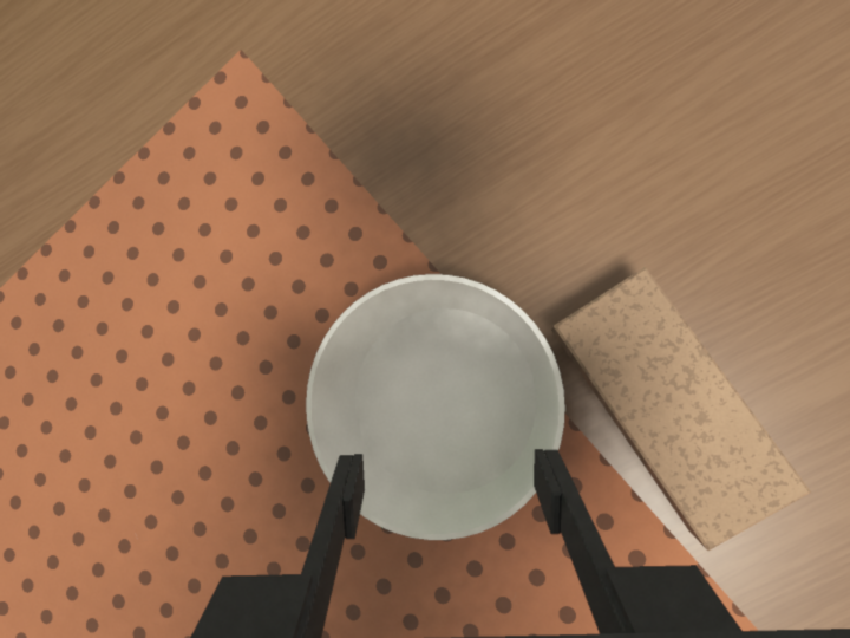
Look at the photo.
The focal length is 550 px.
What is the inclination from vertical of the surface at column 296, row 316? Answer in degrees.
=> 90
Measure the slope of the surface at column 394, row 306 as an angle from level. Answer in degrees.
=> 72
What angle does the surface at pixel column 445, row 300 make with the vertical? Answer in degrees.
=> 22
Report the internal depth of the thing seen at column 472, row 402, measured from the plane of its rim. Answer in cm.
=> 2.3
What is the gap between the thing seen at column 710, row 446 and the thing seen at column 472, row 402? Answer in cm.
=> 0.6
